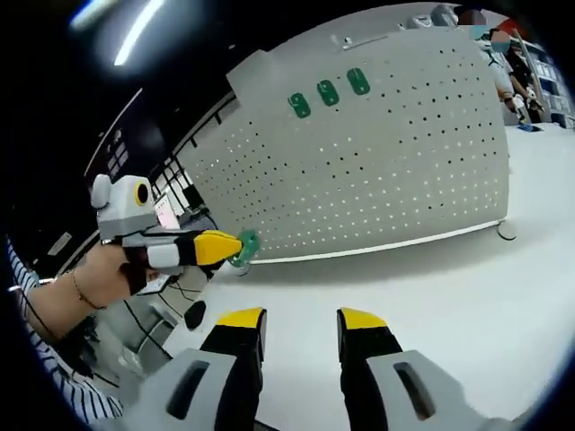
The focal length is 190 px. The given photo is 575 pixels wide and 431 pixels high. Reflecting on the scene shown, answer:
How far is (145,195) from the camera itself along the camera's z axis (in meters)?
0.168

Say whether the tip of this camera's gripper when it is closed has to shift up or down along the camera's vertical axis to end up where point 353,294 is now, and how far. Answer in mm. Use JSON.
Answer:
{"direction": "down", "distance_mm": 78}

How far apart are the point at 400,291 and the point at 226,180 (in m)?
0.426

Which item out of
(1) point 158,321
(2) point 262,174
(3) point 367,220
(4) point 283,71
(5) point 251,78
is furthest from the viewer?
(5) point 251,78

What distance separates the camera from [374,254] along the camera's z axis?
0.371 meters

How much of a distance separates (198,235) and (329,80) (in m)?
0.278

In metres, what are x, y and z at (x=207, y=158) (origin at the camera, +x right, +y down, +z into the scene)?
(-0.221, -0.149, 0.403)

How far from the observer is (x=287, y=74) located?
2088mm

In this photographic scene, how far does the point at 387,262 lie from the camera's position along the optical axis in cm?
33.2

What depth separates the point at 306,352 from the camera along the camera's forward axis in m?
0.247

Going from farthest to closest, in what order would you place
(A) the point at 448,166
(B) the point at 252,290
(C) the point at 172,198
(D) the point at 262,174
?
(C) the point at 172,198, (B) the point at 252,290, (D) the point at 262,174, (A) the point at 448,166

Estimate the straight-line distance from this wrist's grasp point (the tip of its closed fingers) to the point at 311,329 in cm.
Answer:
20.4

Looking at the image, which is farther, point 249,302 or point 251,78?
point 251,78

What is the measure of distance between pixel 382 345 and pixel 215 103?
4.350 meters

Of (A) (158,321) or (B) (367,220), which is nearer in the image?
(B) (367,220)

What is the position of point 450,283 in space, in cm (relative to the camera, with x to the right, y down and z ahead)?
(24.0, 10.0, 21.7)

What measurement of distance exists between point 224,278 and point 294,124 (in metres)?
0.509

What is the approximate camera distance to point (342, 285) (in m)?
0.343

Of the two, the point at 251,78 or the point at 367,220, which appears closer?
the point at 367,220

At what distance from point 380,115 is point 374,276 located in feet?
0.908

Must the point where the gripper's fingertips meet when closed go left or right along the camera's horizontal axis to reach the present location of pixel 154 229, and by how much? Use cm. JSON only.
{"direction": "left", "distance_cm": 18.5}

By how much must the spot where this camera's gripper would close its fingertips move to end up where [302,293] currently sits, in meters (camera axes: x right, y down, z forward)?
(-0.004, 0.096, 0.245)

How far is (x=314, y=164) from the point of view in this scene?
0.324 meters

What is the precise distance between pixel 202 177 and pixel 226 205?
0.101m

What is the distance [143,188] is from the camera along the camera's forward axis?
163mm

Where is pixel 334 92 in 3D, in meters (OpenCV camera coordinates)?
(0.055, -0.195, 0.240)

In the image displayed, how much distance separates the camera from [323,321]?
11.32 inches
